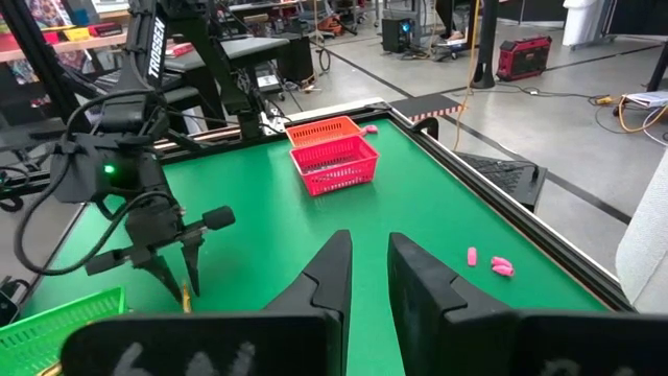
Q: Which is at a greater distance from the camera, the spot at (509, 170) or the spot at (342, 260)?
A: spot at (509, 170)
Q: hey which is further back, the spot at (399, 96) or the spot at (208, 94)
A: spot at (399, 96)
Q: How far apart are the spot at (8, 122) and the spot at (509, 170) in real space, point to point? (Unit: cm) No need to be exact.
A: 323
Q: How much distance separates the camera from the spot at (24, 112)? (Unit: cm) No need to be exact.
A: 240
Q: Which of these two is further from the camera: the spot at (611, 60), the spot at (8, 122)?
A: spot at (611, 60)
